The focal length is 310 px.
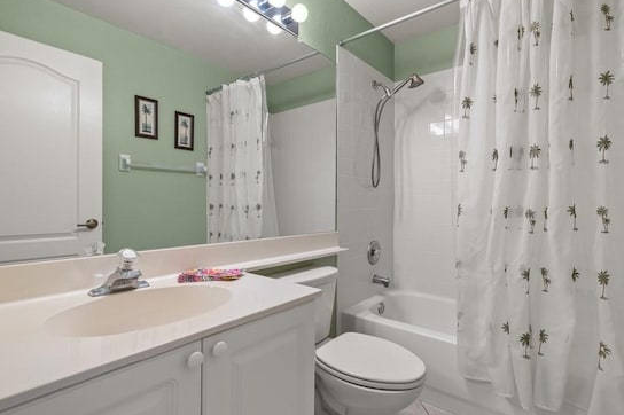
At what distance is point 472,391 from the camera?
59.0 inches

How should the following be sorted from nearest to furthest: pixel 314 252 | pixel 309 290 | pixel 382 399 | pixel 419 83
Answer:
pixel 309 290
pixel 382 399
pixel 314 252
pixel 419 83

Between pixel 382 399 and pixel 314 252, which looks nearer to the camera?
pixel 382 399

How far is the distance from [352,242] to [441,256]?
72 cm

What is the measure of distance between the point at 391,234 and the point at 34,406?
7.35 ft

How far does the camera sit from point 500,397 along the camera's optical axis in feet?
4.65

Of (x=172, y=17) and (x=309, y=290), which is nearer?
(x=309, y=290)

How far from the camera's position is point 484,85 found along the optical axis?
4.83 ft

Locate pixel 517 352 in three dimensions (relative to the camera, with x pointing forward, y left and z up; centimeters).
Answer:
(130, -92, -65)

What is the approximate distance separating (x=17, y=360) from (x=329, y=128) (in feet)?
5.33

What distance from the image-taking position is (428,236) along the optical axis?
2.28 metres

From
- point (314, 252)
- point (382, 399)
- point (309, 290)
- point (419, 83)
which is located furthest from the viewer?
point (419, 83)

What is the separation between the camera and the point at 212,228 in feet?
4.25

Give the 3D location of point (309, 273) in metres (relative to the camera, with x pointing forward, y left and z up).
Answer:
(1.53, 0.01, -0.33)

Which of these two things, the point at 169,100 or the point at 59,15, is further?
the point at 169,100

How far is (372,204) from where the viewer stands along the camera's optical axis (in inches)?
87.3

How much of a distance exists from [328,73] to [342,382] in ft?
5.33

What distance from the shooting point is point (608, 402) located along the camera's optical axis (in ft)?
3.71

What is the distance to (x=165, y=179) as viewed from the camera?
3.90 feet

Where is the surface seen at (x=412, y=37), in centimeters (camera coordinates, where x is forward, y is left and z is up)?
(235, -76, 128)

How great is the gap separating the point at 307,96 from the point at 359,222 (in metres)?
0.86

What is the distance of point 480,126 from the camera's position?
1.47m

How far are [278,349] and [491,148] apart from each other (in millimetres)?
1315
